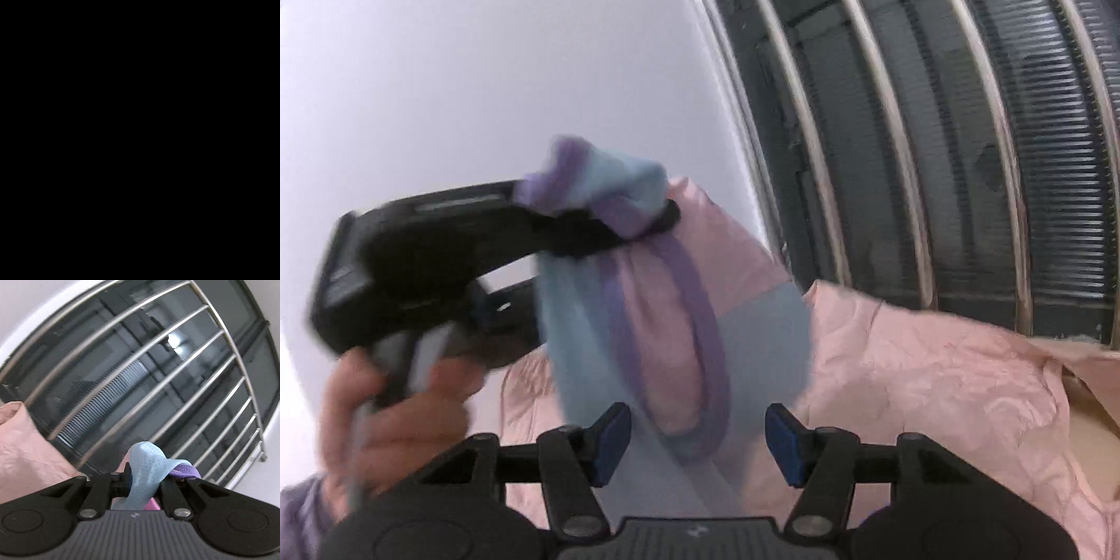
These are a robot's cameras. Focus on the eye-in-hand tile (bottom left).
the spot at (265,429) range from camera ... 1.11 metres
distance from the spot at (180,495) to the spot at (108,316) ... 0.61 metres
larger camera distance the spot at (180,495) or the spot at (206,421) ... the spot at (206,421)
